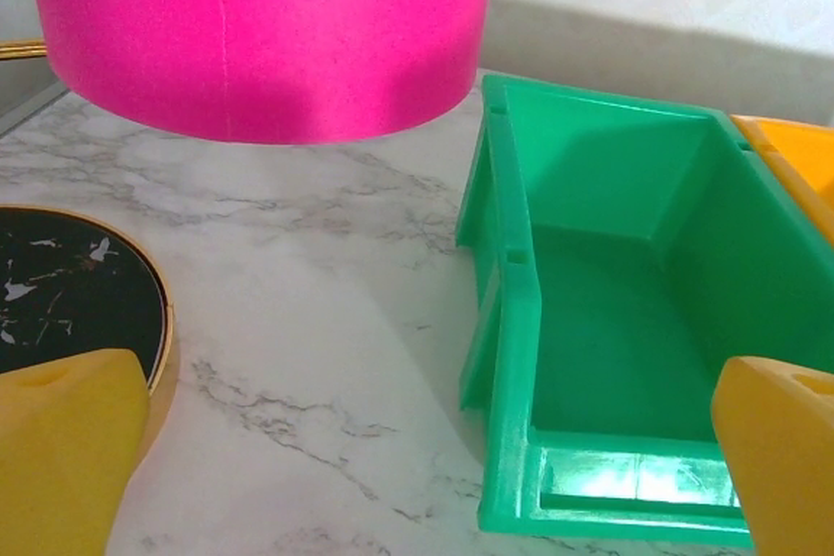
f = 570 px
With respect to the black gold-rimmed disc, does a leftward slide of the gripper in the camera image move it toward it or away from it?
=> Toward it.
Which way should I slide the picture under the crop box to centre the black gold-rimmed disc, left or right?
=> Right.
